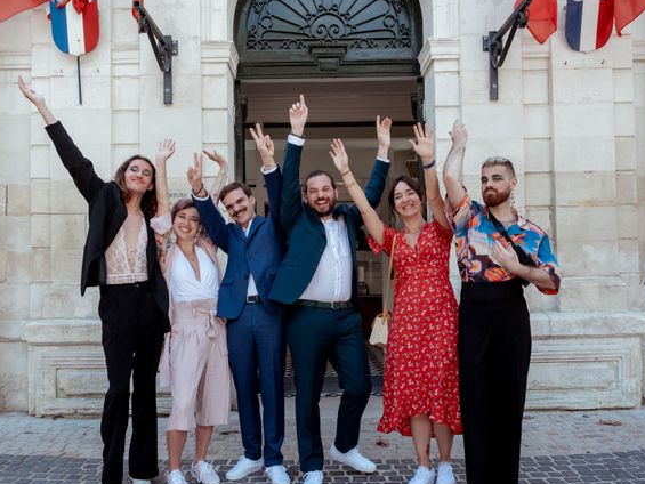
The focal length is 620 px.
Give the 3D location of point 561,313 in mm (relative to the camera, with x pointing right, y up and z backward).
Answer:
(2141, -641, -5638)

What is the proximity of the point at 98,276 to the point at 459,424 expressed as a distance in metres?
2.32

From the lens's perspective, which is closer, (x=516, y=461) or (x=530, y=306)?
(x=516, y=461)

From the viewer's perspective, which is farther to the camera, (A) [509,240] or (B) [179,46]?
(B) [179,46]

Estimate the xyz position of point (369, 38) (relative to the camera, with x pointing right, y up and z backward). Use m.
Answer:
(0.47, 2.03, -6.28)

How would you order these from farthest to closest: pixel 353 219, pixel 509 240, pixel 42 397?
pixel 42 397 > pixel 353 219 > pixel 509 240

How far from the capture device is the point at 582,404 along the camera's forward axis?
557 cm

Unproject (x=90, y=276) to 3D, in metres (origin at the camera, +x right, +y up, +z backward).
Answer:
(-1.38, -0.21, -3.70)

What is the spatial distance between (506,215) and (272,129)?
7.81 m

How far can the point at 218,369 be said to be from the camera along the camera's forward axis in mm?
3878

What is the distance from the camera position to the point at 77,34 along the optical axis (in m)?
5.56

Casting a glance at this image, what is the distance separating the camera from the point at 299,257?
380 cm

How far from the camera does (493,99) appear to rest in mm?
5709

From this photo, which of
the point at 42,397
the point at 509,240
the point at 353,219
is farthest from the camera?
the point at 42,397

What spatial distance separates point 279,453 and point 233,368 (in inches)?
24.3

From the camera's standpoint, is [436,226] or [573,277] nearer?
[436,226]

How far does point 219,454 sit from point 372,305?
626 centimetres

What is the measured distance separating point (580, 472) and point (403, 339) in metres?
1.55

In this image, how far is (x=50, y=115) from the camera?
11.9ft

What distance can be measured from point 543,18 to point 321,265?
3181mm

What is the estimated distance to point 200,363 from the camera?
12.4 ft

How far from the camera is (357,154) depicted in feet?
38.7

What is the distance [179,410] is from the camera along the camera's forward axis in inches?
146
